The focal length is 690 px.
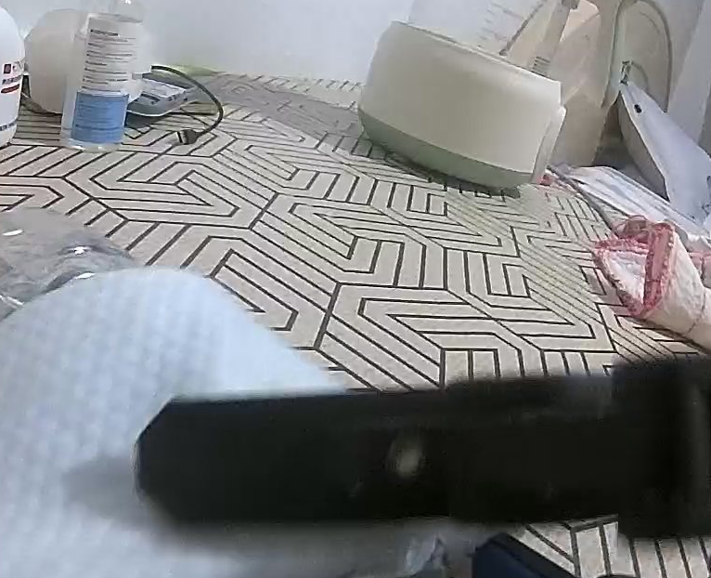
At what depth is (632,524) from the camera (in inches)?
2.54

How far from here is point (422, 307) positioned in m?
0.325

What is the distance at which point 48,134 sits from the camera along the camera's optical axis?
1.256ft

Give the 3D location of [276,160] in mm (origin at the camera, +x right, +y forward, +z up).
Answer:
(-51, 458, 87)

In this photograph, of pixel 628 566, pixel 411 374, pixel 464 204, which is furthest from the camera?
pixel 464 204

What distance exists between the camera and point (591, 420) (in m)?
0.066

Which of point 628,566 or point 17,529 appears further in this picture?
point 628,566

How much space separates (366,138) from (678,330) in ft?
1.000

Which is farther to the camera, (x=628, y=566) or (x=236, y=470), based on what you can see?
(x=628, y=566)

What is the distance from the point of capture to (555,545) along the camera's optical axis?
0.205 metres

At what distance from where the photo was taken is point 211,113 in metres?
0.514

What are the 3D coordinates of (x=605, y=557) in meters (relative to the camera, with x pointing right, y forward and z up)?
(0.086, 0.208, -0.085)

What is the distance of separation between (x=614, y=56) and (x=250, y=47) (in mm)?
365

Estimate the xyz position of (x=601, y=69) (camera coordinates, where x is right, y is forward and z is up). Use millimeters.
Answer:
(215, 551, 191)

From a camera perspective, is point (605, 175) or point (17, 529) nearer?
point (17, 529)

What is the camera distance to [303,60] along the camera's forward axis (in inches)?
30.13

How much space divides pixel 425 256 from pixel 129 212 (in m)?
0.161

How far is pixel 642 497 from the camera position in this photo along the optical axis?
6.4 centimetres

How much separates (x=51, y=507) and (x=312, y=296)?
0.216 m

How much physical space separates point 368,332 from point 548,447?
0.719 ft

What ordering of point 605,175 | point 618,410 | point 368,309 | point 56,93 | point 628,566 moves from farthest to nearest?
1. point 605,175
2. point 56,93
3. point 368,309
4. point 628,566
5. point 618,410

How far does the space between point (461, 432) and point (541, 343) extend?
277 mm

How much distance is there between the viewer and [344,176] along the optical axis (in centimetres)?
46.9
